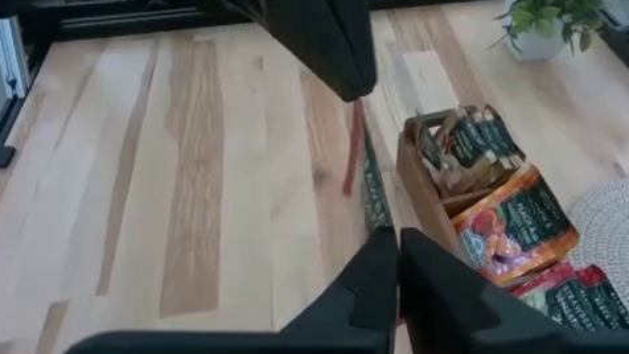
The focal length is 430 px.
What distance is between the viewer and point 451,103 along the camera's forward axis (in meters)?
0.47

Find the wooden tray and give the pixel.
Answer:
(423, 185)

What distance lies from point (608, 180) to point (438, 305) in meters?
0.42

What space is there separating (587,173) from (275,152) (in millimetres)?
311

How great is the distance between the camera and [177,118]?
488mm

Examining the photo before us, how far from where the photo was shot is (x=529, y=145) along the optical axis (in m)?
0.42

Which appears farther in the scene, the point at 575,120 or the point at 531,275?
the point at 575,120

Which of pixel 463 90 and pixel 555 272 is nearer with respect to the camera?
pixel 555 272

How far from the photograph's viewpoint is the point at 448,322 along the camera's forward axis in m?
0.07

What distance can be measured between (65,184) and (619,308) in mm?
478

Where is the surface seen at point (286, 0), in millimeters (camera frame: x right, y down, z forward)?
(-7, -45, 109)

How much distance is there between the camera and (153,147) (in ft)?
1.52

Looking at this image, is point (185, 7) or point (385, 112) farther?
point (185, 7)

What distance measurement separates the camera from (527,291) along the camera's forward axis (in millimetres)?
285

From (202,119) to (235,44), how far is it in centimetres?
13.9

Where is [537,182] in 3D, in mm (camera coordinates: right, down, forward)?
(170, 5, 312)

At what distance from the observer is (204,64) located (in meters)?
0.54

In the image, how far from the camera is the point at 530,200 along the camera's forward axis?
0.31 meters
